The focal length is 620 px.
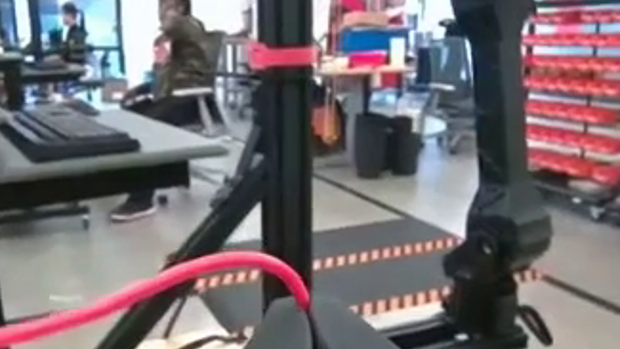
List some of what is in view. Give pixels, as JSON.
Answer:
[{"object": "cord", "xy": [283, 269]}]

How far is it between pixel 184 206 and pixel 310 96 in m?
3.478

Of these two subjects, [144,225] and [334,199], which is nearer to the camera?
[144,225]

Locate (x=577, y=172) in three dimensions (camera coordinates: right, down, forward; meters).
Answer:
(1.567, -0.004, 3.811)

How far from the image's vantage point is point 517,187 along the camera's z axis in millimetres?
681

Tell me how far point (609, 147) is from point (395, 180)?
136.6cm

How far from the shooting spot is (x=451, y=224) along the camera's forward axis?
3535 mm

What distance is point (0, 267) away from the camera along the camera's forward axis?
113.02 inches

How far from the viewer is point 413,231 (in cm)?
337.1

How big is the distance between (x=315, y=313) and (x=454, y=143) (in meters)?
5.380

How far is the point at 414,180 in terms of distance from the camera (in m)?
4.484

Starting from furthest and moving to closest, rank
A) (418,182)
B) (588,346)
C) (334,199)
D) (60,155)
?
1. (418,182)
2. (334,199)
3. (588,346)
4. (60,155)

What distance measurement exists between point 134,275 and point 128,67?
105.28 inches

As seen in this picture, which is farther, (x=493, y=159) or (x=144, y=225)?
(x=144, y=225)

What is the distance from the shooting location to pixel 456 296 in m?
0.697

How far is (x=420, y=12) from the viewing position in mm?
5332

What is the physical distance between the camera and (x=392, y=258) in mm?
2984

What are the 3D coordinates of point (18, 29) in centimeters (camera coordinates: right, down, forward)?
(-226.9, -112.8, 467.7)
